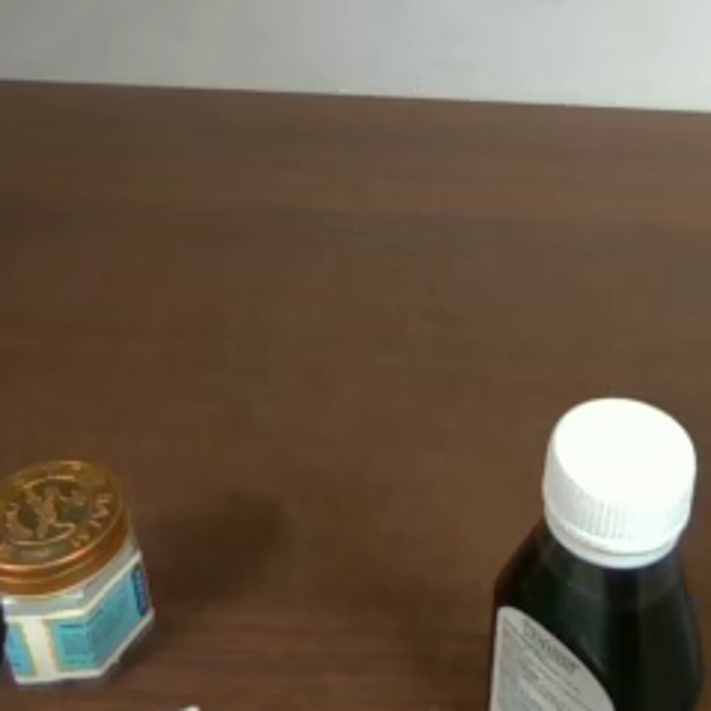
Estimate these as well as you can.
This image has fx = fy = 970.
- Because of the dark bottle seen at (599,644), which side of the frame is the safe lane, left or right?
= left
- Taking the top-left corner as the origin, which would have the minimum y pixel coordinate, the white cap seen at (620,474) or the dark bottle seen at (599,644)?
= the white cap
